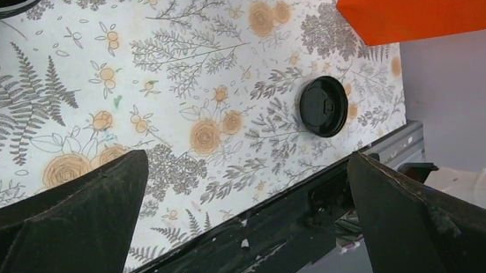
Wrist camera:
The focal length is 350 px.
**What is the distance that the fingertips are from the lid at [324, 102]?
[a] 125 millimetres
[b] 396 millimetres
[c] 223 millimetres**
[b] 396 millimetres

